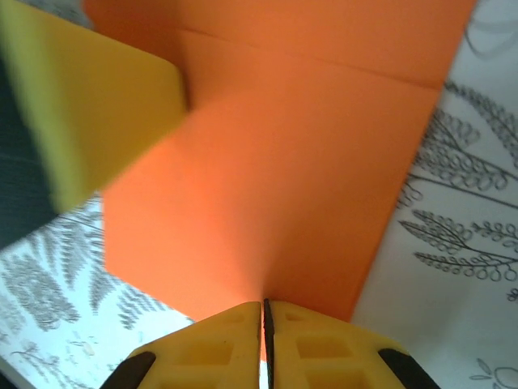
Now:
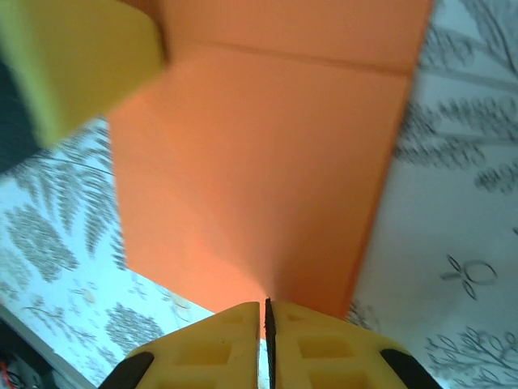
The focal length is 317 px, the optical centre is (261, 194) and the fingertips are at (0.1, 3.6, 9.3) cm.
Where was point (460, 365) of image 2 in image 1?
out of view
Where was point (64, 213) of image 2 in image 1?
[67, 268]
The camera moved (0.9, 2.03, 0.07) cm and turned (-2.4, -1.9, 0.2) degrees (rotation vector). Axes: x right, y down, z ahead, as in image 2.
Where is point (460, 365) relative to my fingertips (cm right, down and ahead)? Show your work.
Match in image 1: out of view, so can't triangulate
Depth ~ 7.8 cm
Right of the camera = (x - centre x) * depth / focal length = (460 - 261) * 7.8 / 317 = 4.9 cm
Down from the camera = (y - centre y) * depth / focal length = (365 - 194) * 7.8 / 317 = 4.2 cm
Offset = (right, down, depth) - fingertips = (4.9, 4.2, 7.8) - (0.1, 3.6, 9.3) = (4.8, 0.6, -1.5) cm
If I closed now, would that point be between the fingertips? maybe
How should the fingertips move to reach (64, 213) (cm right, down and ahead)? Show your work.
Match in image 1: (67, 268)
Lens distortion: small
Without the rotation = (67, 268) rotated by (2.4, 1.9, -0.2) degrees = (83, 253)
Disparity in y = 253 - 213 = 40 px
Pixels from centre = 253 - 194 = 59 px
Depth = (focal length * move down - pixels from centre * move ahead) / disparity = (317 * 2.03 - 59 * 0.07) / 40 = (643.51 - 4.13) / 40 = 639.38 / 40 = 16.0 cm
Right of the camera ~ -10.1 cm
Down from the camera ~ 1.0 cm
Offset = (right, down, depth) - fingertips = (-10.1, 1.0, 16.0) - (0.1, 3.6, 9.3) = (-10.2, -2.6, 6.7) cm
If I closed now, would that point be between the fingertips? no
